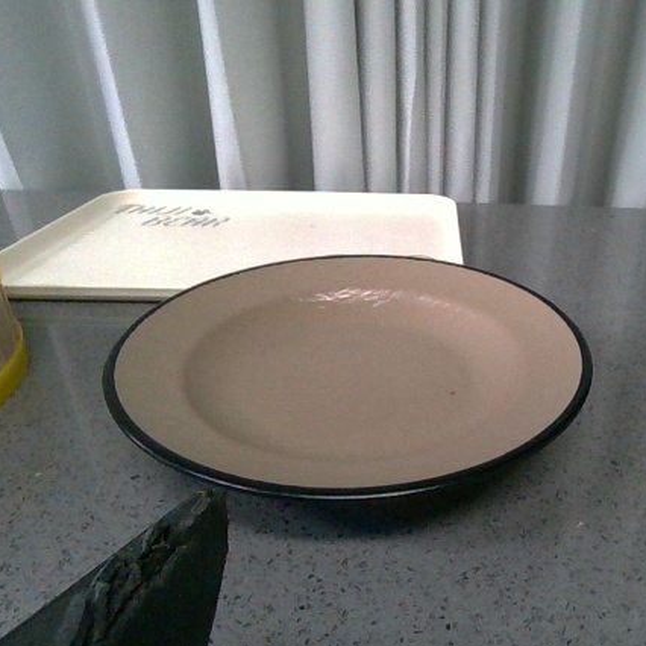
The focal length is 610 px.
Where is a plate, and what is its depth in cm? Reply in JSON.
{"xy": [351, 375], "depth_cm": 32.3}
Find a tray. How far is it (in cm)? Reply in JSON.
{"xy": [134, 243], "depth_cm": 55.8}
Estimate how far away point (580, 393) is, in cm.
25.4
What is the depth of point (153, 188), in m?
0.717
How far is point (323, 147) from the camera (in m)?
0.678
